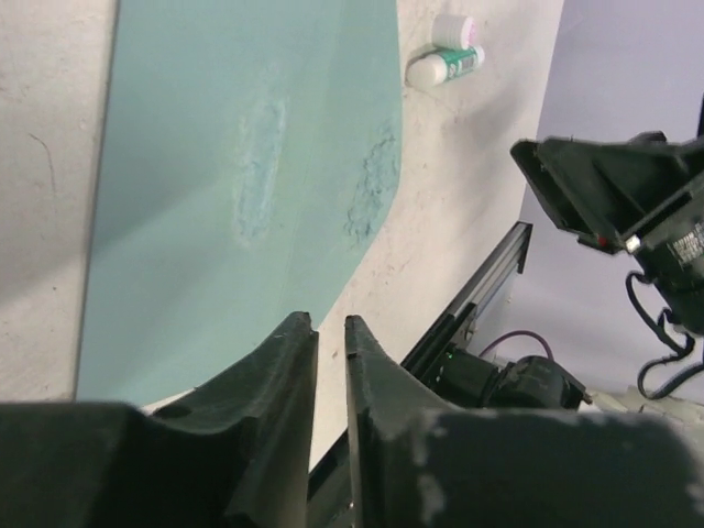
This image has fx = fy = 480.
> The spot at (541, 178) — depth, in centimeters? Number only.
35.6
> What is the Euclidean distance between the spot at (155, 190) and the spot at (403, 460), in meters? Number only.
0.164
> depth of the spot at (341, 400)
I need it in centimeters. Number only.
37.3
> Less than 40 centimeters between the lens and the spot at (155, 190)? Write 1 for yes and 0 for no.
1
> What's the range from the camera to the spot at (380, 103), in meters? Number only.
0.280
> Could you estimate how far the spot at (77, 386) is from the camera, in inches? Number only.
6.7
